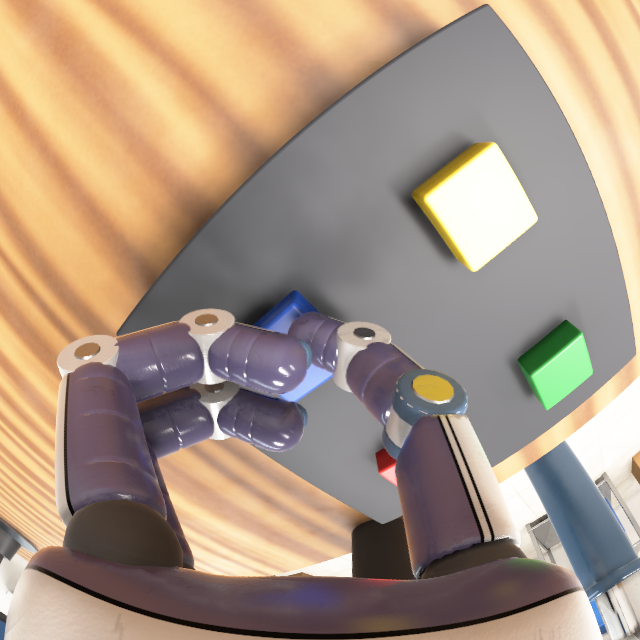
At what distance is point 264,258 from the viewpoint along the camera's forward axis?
0.135 metres

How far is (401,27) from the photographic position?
0.120 m

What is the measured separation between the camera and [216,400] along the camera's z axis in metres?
0.093

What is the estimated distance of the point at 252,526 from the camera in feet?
1.008

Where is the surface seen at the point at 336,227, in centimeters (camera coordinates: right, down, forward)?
(0.7, -3.7, 12.9)

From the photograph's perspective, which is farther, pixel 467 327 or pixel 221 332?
pixel 467 327

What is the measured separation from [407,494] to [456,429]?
0.061ft

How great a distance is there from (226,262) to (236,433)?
7.3cm

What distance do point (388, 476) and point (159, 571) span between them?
170 mm

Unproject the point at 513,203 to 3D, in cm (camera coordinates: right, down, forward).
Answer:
(7.5, -4.5, 10.8)

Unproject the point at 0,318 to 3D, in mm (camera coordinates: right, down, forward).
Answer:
(-276, -1, 193)

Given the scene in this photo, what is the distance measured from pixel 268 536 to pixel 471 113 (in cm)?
40.8

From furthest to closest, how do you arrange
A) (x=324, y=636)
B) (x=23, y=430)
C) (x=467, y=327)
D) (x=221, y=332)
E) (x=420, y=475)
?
(x=23, y=430) → (x=467, y=327) → (x=221, y=332) → (x=420, y=475) → (x=324, y=636)

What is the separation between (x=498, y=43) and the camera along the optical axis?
90 mm

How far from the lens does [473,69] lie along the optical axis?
97 millimetres

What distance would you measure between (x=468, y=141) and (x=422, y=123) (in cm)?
2.1

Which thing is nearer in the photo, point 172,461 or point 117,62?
point 117,62

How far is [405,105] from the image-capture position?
0.107m

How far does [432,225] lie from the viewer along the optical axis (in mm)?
128

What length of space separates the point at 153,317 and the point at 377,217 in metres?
0.112

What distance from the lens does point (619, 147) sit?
137 mm

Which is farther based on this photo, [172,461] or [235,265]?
[172,461]

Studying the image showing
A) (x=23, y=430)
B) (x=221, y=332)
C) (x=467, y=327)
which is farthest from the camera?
(x=23, y=430)
